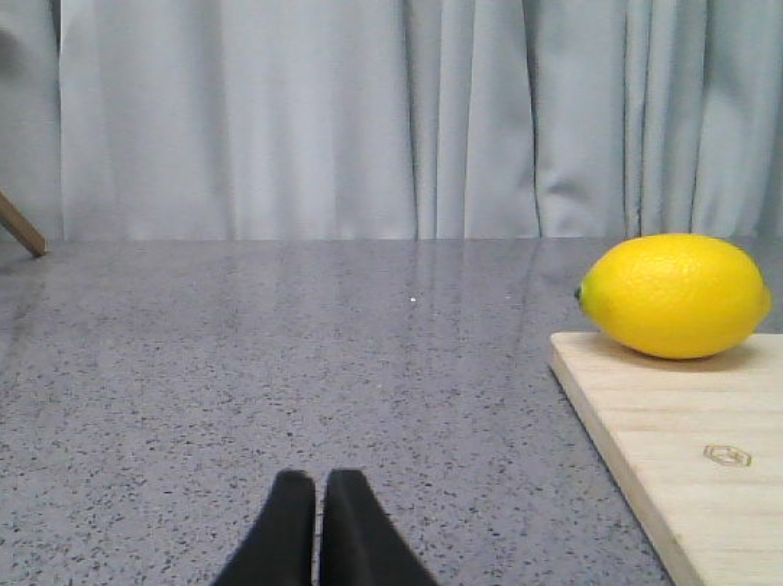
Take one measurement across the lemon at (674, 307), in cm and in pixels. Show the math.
Real size ≈ 6.3 cm
Edges: (674, 233), (674, 359)
Apparent size = 359 − 233 = 126 px
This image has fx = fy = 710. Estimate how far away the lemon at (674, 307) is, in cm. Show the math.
Distance from the camera = focal length × real size / apparent size = 710 × 6.3 / 126 = 35.5 cm
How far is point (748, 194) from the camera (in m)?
0.688
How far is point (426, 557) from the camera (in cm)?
25.8
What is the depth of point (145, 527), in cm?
28.0
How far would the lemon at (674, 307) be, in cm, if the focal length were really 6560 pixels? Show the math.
Distance from the camera = focal length × real size / apparent size = 6560 × 6.3 / 126 = 328.0 cm
